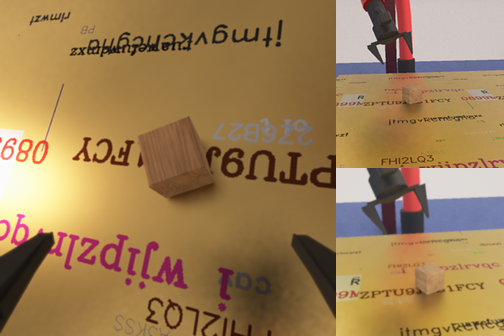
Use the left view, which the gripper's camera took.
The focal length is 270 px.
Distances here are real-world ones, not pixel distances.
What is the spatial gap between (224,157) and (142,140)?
0.213 feet

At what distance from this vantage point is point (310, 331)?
16.1cm

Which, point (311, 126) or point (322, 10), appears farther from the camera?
point (322, 10)

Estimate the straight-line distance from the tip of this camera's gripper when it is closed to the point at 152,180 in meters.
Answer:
0.084

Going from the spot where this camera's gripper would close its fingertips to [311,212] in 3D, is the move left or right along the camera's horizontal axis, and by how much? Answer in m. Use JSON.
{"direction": "right", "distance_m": 0.093}

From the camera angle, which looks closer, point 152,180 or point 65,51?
point 152,180

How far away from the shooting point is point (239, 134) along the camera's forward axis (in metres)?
0.210

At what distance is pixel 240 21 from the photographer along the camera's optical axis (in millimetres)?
240

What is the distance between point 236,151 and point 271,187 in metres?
0.036

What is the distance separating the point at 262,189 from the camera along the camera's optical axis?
0.632 feet

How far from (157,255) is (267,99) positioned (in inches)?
5.73

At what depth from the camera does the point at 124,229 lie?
0.705ft

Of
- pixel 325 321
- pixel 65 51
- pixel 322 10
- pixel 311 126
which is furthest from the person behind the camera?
pixel 65 51

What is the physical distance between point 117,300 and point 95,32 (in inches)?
10.34

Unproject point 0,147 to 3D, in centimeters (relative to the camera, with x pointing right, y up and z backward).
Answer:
(-17.4, 2.2, -28.3)

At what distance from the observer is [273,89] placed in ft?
0.697

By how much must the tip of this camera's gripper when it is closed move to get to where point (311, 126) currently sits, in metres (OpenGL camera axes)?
(0.102, 0.054, -0.101)

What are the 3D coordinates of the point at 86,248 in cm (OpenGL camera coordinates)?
(-6.6, -6.5, -22.0)

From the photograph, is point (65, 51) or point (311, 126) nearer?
point (311, 126)

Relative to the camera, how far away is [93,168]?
0.241 meters

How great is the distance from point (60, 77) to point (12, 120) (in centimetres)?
6.9

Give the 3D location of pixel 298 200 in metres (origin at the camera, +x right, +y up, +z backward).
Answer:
(0.088, -0.022, -0.184)

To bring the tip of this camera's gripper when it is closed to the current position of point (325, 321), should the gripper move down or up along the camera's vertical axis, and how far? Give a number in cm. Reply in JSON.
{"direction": "down", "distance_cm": 6.6}

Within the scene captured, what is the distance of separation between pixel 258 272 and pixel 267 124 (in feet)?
0.350

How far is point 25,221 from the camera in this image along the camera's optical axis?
0.806 feet

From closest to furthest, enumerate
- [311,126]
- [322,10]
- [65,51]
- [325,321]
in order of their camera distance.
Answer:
[325,321]
[311,126]
[322,10]
[65,51]

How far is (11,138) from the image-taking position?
0.927ft
